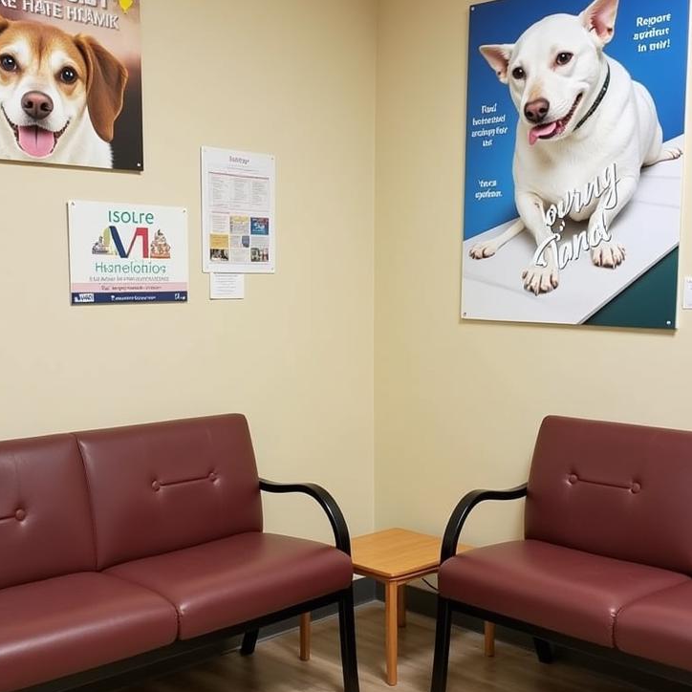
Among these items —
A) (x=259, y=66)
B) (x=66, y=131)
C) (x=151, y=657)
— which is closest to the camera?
(x=151, y=657)

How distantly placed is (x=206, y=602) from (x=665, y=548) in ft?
4.79

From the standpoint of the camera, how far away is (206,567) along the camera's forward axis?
290cm

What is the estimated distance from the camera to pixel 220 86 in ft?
11.5

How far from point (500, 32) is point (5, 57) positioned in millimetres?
1817

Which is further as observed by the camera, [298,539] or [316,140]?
[316,140]

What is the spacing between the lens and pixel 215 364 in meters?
3.57

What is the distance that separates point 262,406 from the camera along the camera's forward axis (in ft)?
12.3

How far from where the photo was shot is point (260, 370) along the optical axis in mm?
3723

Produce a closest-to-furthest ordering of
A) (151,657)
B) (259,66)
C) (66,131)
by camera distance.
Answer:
1. (151,657)
2. (66,131)
3. (259,66)

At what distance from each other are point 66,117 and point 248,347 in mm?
1098

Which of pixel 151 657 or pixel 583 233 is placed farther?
pixel 583 233

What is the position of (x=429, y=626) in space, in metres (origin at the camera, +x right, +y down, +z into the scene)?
(0.34, 1.15, 3.85)

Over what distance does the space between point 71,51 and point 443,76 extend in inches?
59.1

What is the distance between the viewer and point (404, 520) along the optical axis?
409 cm

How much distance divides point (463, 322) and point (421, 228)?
1.45 feet

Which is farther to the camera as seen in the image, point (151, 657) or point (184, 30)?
point (184, 30)

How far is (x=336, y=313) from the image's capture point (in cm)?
400

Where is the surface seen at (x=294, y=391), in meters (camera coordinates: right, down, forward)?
(-0.21, 0.19, 3.85)

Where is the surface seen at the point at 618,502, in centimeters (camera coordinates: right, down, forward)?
(91, 52, 315)

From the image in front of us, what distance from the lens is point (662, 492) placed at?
3060 millimetres

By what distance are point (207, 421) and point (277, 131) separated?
1.19 meters

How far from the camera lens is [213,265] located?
3.52 meters
